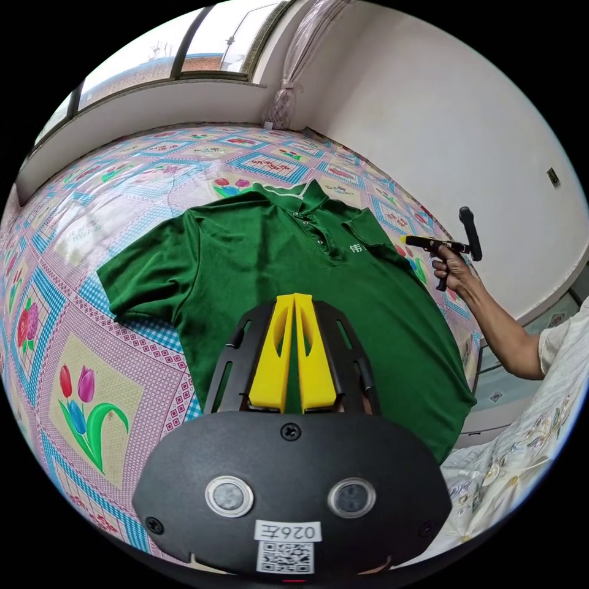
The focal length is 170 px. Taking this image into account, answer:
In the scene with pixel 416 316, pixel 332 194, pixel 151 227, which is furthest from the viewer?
pixel 332 194

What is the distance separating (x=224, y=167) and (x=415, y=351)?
2.659 feet

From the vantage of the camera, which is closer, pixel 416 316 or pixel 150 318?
pixel 150 318

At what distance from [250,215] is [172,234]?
17.8 centimetres

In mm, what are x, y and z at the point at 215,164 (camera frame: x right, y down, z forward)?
(-301, -507, 483)

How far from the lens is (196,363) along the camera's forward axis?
0.198 meters

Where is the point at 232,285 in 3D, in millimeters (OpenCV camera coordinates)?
(-104, -24, 268)

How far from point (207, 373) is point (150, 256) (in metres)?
0.240

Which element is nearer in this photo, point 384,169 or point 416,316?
point 416,316

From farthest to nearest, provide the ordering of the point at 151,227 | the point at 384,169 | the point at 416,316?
the point at 384,169, the point at 416,316, the point at 151,227

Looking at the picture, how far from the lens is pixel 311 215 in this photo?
0.458 metres

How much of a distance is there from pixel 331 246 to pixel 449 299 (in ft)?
1.888

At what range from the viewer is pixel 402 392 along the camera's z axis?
0.900 ft

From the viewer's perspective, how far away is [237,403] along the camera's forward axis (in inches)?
2.37

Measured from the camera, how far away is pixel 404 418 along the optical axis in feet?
0.822

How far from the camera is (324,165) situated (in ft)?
2.687

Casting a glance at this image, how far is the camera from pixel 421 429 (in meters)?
0.244

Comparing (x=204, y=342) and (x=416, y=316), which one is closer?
(x=204, y=342)

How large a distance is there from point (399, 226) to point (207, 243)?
79.5 cm

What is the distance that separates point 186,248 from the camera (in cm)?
28.2

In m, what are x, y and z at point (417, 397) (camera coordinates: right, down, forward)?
(0.254, 0.204, 0.277)

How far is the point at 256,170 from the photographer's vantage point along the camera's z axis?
531mm

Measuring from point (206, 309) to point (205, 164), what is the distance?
1.976ft
